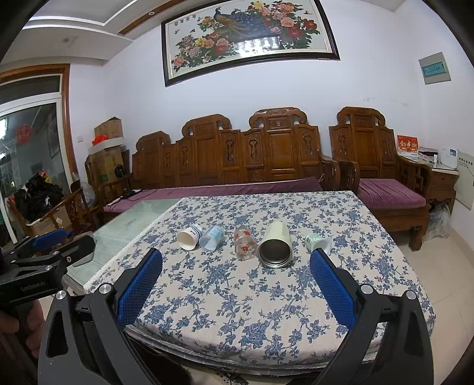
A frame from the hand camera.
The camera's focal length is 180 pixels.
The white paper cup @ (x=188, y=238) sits 23 inches from the camera.
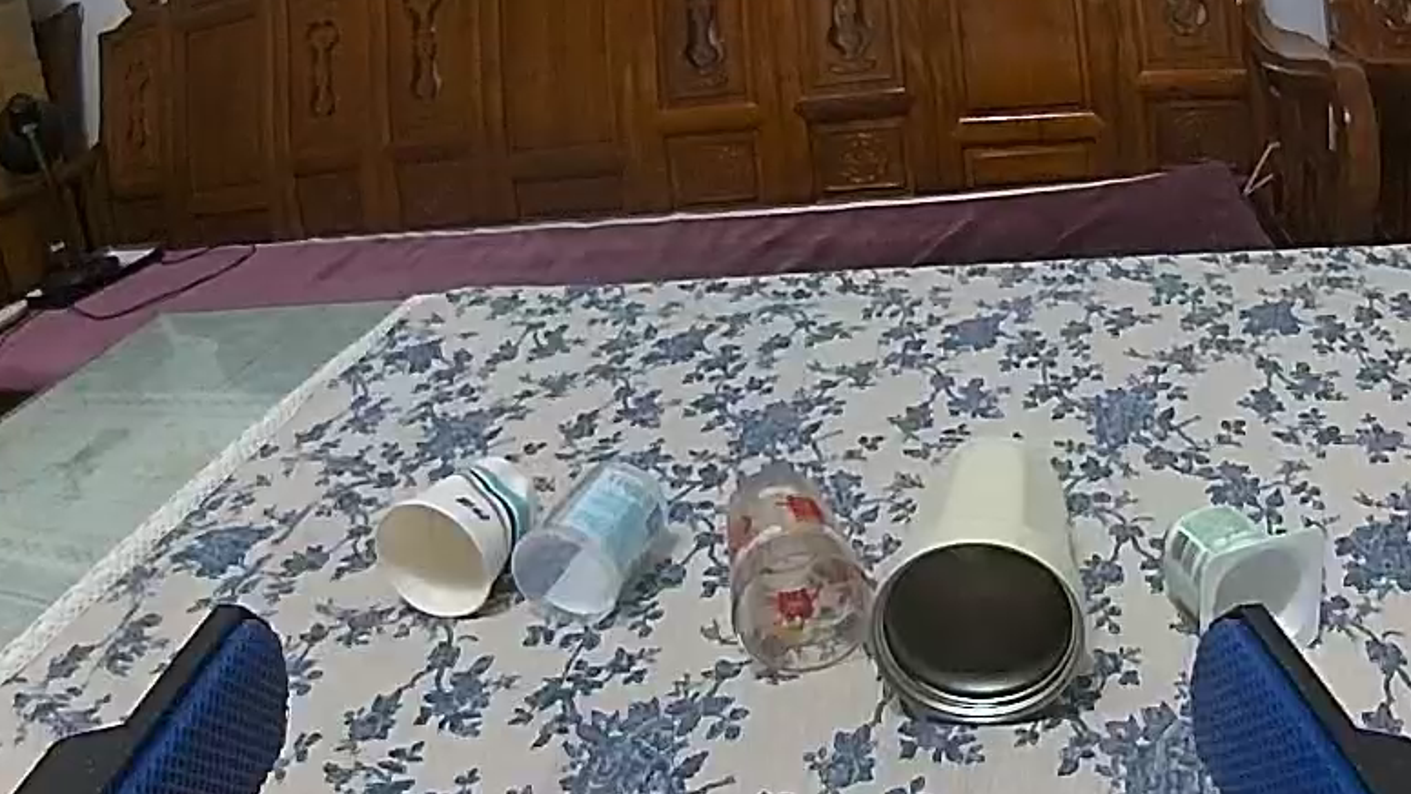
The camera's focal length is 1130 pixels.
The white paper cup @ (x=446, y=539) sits 23 inches from the camera.
